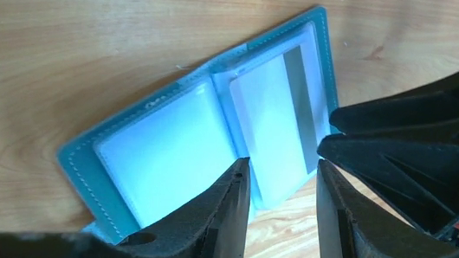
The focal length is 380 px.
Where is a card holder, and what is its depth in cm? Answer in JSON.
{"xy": [247, 108], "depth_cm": 19.2}
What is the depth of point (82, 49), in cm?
14.6
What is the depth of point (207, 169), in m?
0.195
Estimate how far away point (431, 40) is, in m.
0.323
